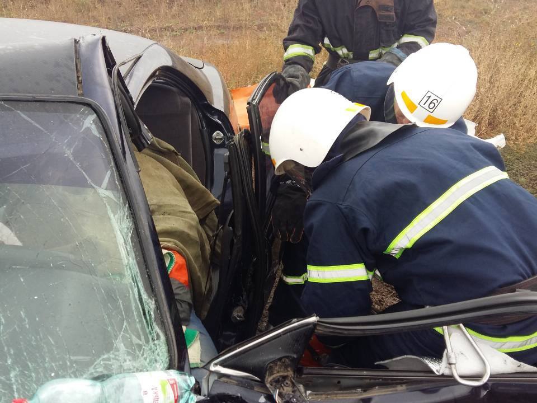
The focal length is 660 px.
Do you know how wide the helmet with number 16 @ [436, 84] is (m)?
0.25
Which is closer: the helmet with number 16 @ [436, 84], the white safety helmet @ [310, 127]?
white safety helmet
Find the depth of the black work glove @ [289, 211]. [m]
1.93
